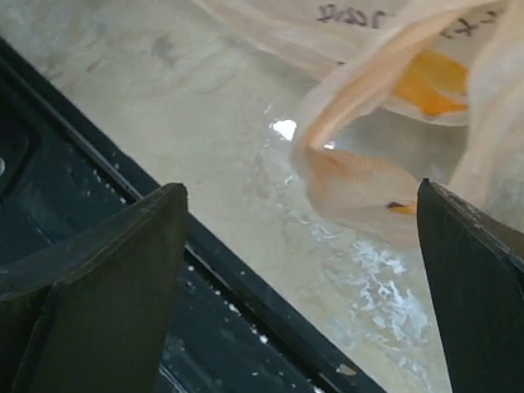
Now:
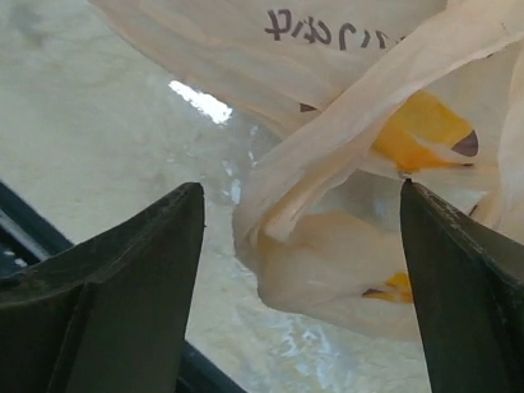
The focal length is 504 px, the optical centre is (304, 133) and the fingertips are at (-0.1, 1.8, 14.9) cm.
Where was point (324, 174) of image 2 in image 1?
[350, 104]
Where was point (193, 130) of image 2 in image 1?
[283, 120]
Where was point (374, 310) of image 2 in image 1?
[405, 223]
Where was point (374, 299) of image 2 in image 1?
[399, 213]
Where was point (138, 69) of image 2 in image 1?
[241, 75]
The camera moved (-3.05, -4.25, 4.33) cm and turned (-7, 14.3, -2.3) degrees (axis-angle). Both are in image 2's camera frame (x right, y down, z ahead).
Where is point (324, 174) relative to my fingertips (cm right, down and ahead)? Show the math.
Match in image 1: (350, 104)
Lens distortion: small
Corrected for the turn = (350, 104) rotated by (7, -14.3, 2.3) degrees = (225, 40)
Shift in y = 40 - 174 = -134 px
Pixels from centre = 40 - 133 = -93 px
Depth = (focal length * move down - pixels from centre * move ahead) / shift = (504 * (-4.25) - (-93) * 4.33) / (-134) = (-2142 - (-402.69)) / (-134) = -1739.31 / (-134) = 13.0 cm
Right of the camera = (x - centre x) * depth / focal length = (324 - 304) * 13.0 / 504 = 0.5 cm
Down from the camera = (y - centre y) * depth / focal length = (174 - 133) * 13.0 / 504 = 1.1 cm
From the fingertips = (right, down, depth) - fingertips = (0.5, 1.1, 13.0) - (-0.1, 1.8, 14.9) = (0.6, -0.7, -1.9) cm
Would closing now pinch that exact spot? no
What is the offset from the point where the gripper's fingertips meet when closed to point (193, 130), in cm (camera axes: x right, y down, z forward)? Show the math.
Match in image 1: (283, 120)
Lens distortion: small
Corrected for the turn = (283, 120) rotated by (7, -14.3, 2.3) degrees = (154, 52)
Shift in y = 52 - 130 = -78 px
Pixels from centre = 52 - 133 = -81 px
Depth = (focal length * move down - pixels from centre * move ahead) / shift = (504 * (-4.25) - (-81) * 4.33) / (-78) = (-2142 - (-350.73)) / (-78) = -1791.27 / (-78) = 23.0 cm
Right of the camera = (x - centre x) * depth / focal length = (193 - 304) * 23.0 / 504 = -5.1 cm
Down from the camera = (y - centre y) * depth / focal length = (130 - 133) * 23.0 / 504 = -0.1 cm
From the fingertips = (right, down, depth) - fingertips = (-5.1, -0.1, 23.0) - (-0.1, 1.8, 14.9) = (-5.0, -1.9, 8.1) cm
Would closing now pinch that exact spot? no
